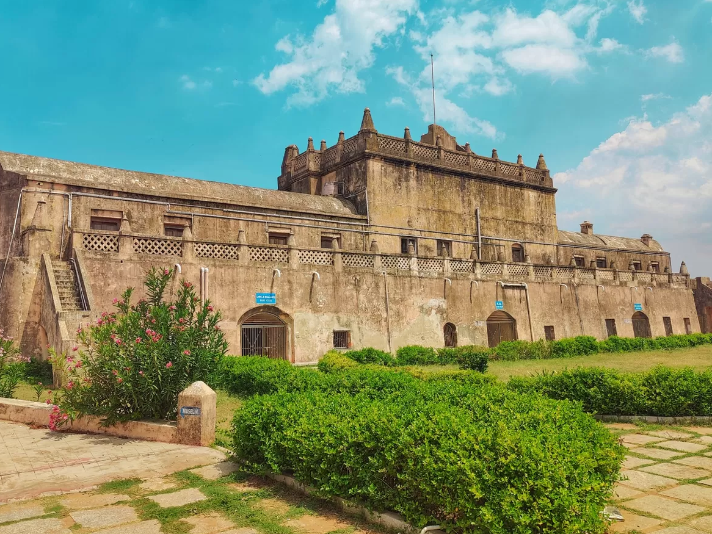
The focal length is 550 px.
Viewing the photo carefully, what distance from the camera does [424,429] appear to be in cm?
504

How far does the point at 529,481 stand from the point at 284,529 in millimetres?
2190

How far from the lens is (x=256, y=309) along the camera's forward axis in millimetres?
17573

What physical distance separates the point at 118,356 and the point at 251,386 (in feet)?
11.6

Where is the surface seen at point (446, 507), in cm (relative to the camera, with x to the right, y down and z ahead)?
(73, 194, 448)

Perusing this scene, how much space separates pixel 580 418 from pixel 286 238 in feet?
53.4

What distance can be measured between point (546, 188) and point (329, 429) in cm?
2746

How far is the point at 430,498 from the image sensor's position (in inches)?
183

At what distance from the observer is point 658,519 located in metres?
5.06

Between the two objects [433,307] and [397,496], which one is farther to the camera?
[433,307]

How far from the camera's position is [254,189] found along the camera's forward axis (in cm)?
2147

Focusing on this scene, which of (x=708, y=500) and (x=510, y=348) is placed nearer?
(x=708, y=500)

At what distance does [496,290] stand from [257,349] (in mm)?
11135

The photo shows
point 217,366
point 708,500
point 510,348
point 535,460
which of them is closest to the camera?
point 535,460

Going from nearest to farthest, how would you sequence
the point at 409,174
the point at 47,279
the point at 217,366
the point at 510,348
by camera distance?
the point at 217,366
the point at 47,279
the point at 510,348
the point at 409,174

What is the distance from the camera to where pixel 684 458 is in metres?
7.04

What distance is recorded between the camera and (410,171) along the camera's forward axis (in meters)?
24.8

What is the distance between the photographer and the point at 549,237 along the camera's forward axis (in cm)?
3027

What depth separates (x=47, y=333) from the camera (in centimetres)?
1405

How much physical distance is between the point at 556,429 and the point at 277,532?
266cm

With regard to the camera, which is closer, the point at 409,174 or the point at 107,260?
the point at 107,260

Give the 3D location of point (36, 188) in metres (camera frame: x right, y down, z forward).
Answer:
(-9.37, -2.30, 15.89)

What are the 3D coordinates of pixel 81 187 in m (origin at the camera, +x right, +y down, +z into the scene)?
(-8.52, -2.49, 16.82)
